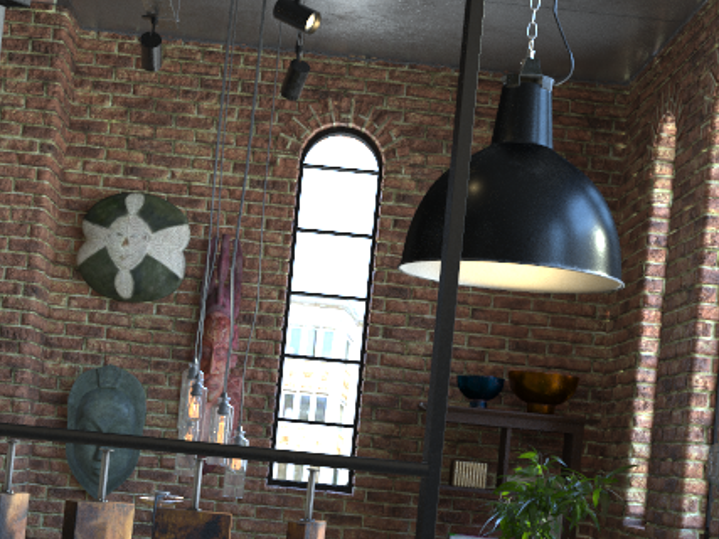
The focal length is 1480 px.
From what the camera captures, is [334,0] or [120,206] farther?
[120,206]

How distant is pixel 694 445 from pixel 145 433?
272cm

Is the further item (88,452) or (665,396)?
(88,452)

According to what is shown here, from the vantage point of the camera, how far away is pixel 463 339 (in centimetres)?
713

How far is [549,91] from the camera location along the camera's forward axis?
3.49 metres

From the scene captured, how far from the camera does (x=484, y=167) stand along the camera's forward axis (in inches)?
131

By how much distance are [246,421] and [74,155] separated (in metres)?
1.52

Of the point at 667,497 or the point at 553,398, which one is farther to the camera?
the point at 553,398

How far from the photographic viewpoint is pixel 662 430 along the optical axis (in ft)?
19.2

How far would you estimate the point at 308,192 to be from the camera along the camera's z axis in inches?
288

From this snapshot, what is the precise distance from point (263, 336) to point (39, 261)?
3.65 feet

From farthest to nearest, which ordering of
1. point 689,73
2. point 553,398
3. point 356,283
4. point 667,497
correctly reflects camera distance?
point 356,283, point 553,398, point 689,73, point 667,497

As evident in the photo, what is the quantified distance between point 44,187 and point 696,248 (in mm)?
2939

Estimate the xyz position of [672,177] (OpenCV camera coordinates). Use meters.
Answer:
(1.37, -0.40, 6.58)

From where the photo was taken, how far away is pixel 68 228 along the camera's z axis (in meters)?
7.10

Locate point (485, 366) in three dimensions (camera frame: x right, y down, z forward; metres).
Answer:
(0.61, 0.47, 7.12)

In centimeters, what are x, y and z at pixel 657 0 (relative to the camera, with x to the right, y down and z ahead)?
(119, -107, 601)

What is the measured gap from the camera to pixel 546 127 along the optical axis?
3.46m

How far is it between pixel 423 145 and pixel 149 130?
132 cm

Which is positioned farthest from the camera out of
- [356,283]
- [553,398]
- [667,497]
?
[356,283]

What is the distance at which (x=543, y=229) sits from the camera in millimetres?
3229

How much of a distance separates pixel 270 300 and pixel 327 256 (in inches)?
14.8

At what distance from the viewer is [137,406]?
6.95 metres
